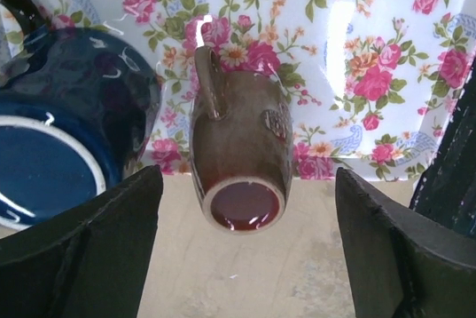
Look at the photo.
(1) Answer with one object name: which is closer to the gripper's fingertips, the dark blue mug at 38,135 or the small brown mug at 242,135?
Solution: small brown mug
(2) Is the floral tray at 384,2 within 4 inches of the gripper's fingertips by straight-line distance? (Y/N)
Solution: N
